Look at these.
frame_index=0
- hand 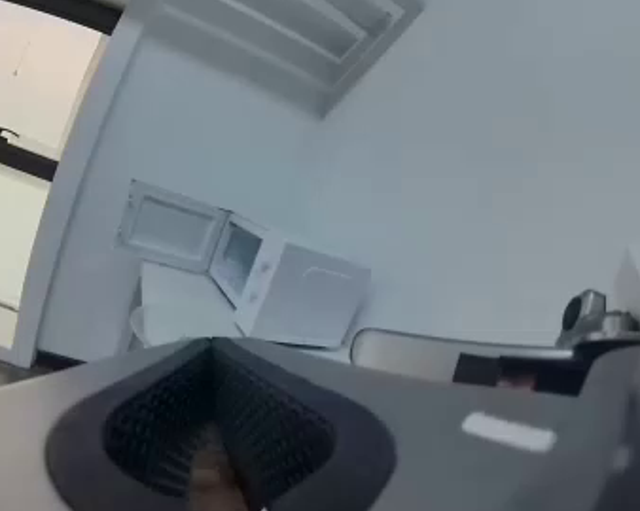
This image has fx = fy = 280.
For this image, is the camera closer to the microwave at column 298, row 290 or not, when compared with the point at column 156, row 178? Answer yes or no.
yes
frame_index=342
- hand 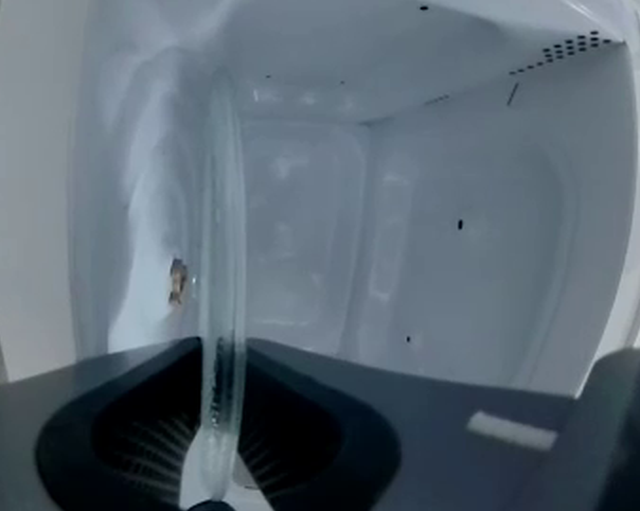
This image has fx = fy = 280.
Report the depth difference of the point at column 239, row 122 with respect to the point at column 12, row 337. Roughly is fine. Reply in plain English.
It's 212 mm farther away.
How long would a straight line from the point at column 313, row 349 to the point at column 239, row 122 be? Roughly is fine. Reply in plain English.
They're about 287 mm apart.
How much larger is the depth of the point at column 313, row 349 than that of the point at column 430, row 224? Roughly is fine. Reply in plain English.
The gap is 129 mm.
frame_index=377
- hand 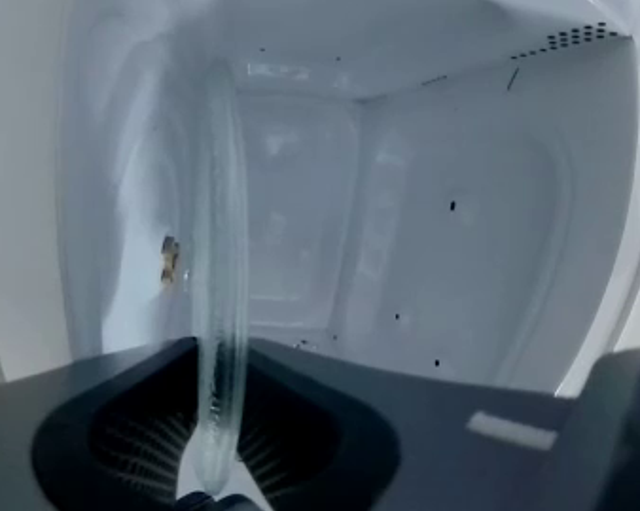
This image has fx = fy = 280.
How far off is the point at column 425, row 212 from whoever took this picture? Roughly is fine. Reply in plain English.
The depth is 241 mm.
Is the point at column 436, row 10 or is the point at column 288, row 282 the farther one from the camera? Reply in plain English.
the point at column 288, row 282
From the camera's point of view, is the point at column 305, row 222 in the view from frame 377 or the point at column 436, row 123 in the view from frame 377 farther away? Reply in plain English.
The point at column 305, row 222 in the view from frame 377 is more distant.
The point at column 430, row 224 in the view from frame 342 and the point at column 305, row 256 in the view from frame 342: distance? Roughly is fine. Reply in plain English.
Looks like 144 mm.
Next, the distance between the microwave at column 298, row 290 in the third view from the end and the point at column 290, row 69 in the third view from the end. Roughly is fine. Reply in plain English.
Looks like 1085 mm.
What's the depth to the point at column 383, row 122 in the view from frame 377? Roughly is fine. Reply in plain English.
Around 264 mm.
